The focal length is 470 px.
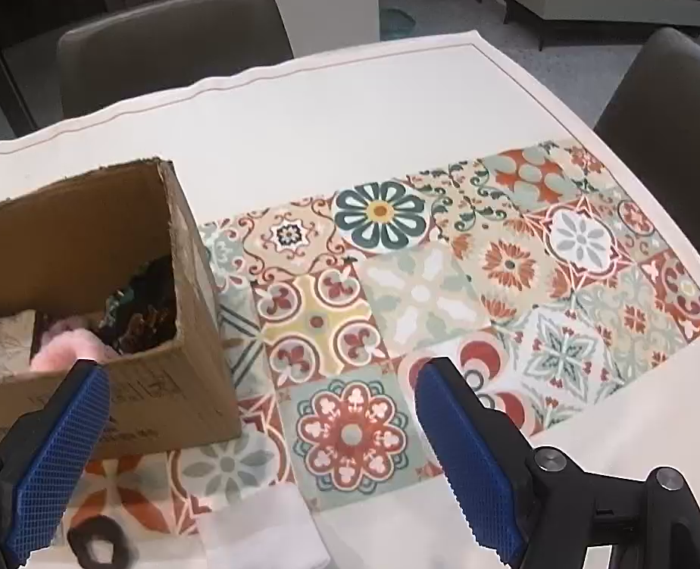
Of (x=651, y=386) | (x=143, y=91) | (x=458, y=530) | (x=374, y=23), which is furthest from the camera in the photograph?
(x=374, y=23)

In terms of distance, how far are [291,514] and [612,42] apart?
9.894 feet

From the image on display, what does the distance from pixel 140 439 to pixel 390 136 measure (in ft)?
1.37

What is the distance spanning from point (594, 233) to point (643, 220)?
0.261 feet

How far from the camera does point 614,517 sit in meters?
0.07

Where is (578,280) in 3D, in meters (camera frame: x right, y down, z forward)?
(0.218, 0.001, 0.406)

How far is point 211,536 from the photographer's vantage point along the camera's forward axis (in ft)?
0.92

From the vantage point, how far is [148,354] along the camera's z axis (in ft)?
0.65

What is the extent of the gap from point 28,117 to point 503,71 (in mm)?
1645

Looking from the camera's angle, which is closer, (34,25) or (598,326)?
(598,326)

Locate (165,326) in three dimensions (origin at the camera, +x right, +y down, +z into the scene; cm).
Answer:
(-13.3, 3.2, 32.1)

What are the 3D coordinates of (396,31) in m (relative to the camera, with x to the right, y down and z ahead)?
(0.225, -1.007, 1.693)

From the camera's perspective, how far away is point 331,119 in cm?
55.4

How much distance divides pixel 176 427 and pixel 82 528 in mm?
123

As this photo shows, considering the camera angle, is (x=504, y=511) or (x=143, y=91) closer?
(x=504, y=511)

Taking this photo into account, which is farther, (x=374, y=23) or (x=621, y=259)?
(x=374, y=23)

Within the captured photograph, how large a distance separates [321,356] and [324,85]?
1.323 feet

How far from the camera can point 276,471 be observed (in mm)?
315

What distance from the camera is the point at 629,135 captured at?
58.8 centimetres

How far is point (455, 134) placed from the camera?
0.53 meters

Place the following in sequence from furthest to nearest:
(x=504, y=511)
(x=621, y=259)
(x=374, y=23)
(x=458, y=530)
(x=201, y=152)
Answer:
1. (x=374, y=23)
2. (x=201, y=152)
3. (x=621, y=259)
4. (x=458, y=530)
5. (x=504, y=511)

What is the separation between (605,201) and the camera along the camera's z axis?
465mm

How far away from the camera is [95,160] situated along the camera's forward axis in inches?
20.62
